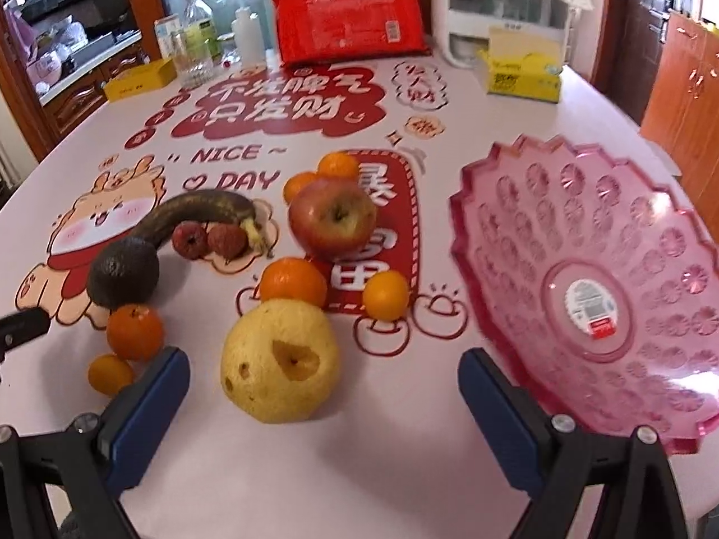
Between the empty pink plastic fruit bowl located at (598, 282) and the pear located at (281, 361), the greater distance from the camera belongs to the empty pink plastic fruit bowl.
